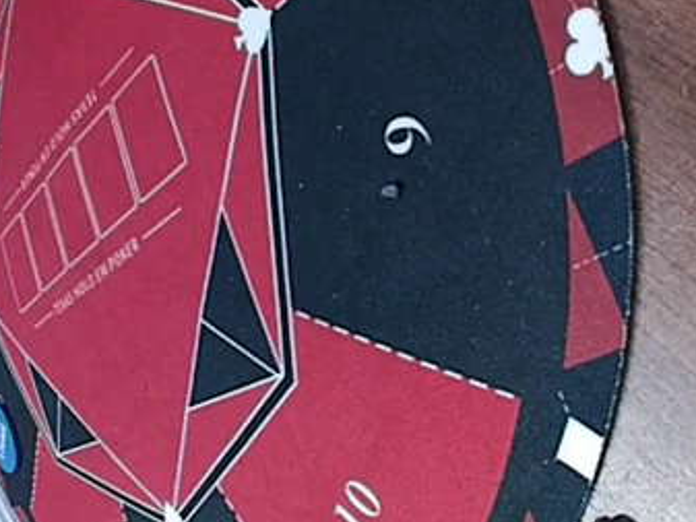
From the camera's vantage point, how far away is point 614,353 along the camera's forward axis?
0.490 feet

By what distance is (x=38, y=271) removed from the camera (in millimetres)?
334

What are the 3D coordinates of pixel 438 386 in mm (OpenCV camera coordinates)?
(24, 33, 182)

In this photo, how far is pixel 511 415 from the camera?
16.9 centimetres

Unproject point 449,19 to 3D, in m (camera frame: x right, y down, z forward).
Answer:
(0.025, -0.059, 0.163)

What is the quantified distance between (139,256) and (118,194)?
0.027 meters

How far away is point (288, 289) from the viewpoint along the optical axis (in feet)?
0.701

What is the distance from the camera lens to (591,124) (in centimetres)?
14.5

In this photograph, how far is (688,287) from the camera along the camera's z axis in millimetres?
138

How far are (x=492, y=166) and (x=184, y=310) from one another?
13.5cm

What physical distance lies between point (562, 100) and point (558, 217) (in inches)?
1.04

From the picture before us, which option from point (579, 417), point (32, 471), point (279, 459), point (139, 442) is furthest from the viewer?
point (32, 471)

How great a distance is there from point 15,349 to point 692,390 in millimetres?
350

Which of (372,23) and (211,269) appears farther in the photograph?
(211,269)

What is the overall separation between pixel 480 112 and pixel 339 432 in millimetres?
104

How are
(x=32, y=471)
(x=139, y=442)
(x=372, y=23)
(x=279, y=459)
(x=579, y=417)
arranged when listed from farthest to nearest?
(x=32, y=471), (x=139, y=442), (x=279, y=459), (x=372, y=23), (x=579, y=417)

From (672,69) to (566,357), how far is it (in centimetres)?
6.9

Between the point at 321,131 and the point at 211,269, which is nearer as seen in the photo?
the point at 321,131

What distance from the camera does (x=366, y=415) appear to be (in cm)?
20.0

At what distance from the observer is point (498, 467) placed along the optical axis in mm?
174

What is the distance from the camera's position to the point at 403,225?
0.597 feet

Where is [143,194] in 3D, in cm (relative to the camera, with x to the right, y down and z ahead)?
(-7.8, -2.4, 25.9)
